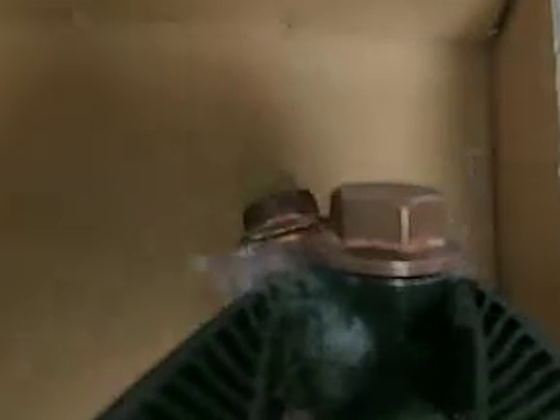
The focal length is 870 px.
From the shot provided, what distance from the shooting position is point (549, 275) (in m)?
0.164

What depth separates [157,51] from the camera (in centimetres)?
21.9

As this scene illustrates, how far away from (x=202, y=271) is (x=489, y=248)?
66 millimetres

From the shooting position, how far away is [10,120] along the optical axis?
0.707ft

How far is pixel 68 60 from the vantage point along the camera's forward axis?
0.719 feet

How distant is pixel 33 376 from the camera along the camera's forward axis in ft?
0.653

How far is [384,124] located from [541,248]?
0.187ft

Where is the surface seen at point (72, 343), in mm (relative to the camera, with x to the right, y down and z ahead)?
(-43, 28, 200)

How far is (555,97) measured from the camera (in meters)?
0.166

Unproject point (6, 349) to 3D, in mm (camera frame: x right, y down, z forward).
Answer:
(-57, 29, 201)

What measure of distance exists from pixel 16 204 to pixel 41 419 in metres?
0.048

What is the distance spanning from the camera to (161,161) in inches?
8.32

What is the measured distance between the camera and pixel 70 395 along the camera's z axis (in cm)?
19.7

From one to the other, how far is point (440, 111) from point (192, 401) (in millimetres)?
130

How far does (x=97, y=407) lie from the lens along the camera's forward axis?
0.644ft

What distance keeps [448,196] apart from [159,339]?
0.237 ft

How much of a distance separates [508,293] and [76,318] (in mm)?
94

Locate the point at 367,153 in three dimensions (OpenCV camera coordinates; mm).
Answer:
(21, -13, 210)
